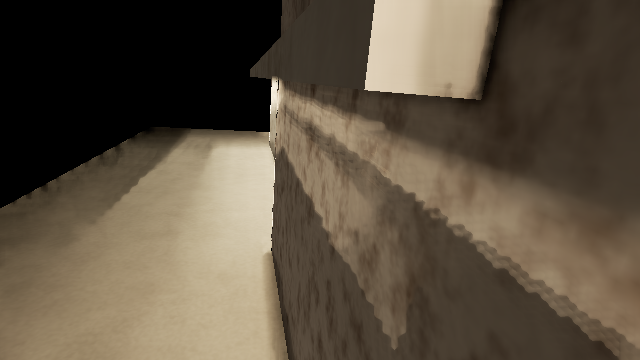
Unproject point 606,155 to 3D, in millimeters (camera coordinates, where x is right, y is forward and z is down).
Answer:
(292, 326, -25)

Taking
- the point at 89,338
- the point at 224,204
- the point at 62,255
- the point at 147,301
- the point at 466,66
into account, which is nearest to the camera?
the point at 466,66

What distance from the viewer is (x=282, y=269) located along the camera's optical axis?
2.919m

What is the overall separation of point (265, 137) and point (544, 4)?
37.831 ft

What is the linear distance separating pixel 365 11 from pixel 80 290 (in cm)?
371.8

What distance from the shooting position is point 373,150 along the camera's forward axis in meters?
0.909

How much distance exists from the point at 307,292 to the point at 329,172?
79.7 cm

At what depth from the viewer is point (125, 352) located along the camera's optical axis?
242.3 cm

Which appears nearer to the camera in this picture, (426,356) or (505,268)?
(505,268)

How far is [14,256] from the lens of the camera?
3468 millimetres

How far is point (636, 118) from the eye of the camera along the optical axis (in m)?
0.301

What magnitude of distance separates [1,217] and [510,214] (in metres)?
5.947

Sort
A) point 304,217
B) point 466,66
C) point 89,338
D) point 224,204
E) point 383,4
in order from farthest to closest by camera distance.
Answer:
point 224,204 > point 89,338 > point 304,217 > point 466,66 > point 383,4

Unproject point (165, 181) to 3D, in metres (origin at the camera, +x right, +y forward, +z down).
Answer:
(-2.988, 6.184, 0.029)

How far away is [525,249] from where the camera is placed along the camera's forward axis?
1.369 feet

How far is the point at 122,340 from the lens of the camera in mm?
2526

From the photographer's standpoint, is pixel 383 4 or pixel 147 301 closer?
pixel 383 4

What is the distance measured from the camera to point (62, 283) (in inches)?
122.55

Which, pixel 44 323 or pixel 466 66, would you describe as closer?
pixel 466 66

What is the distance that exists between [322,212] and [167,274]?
2.645m

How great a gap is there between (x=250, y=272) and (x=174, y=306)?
841 millimetres

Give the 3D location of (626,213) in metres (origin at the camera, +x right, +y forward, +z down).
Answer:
(0.295, 0.308, 0.032)

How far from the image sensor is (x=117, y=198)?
520.5cm
